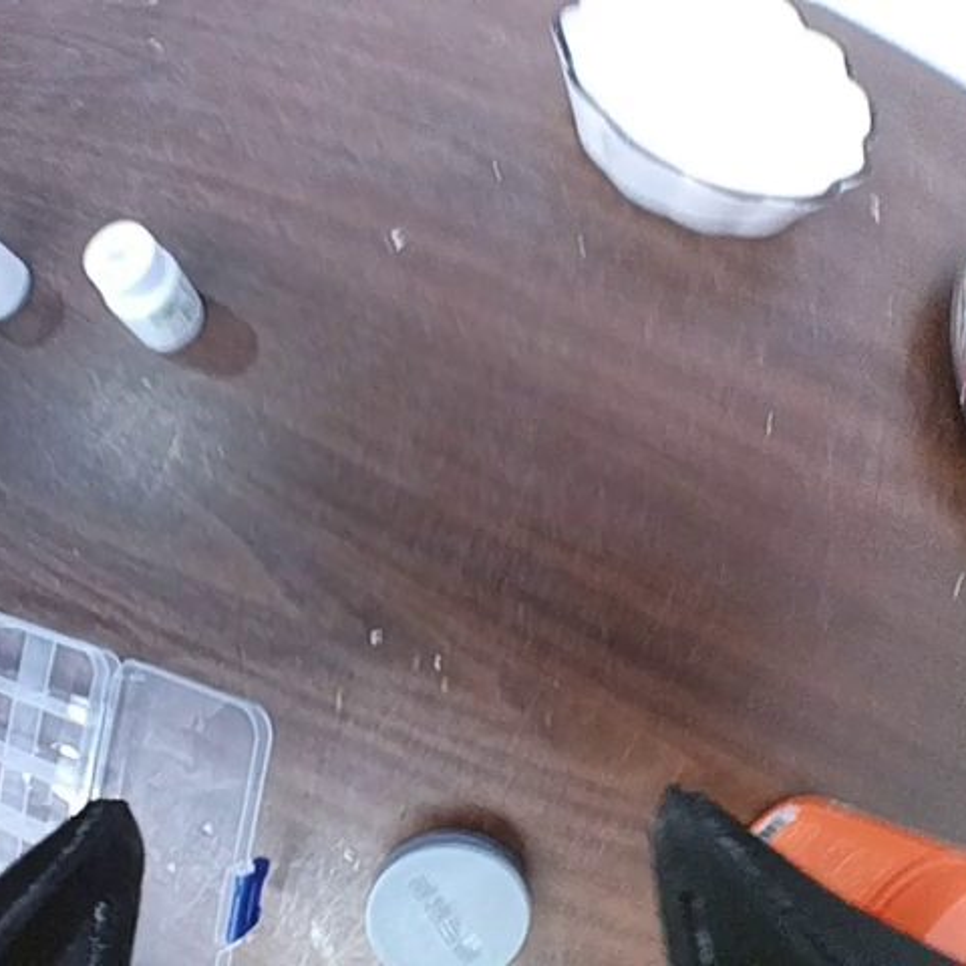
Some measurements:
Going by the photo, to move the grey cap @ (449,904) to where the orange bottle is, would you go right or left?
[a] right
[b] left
[a]
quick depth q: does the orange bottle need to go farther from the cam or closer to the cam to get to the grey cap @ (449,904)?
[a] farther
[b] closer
[a]
